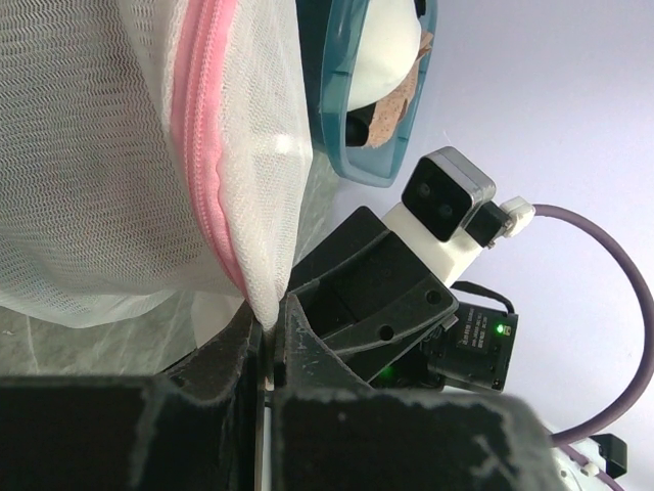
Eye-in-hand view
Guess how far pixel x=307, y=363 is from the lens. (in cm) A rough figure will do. About 9 cm.
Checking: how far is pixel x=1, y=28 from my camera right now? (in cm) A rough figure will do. About 11 cm.
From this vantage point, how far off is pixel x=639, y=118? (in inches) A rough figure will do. About 24 in.
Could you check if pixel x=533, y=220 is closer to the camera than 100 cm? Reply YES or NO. YES.
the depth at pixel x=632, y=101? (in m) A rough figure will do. About 0.60 m.
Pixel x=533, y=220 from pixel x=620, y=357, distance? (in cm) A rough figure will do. About 23 cm.
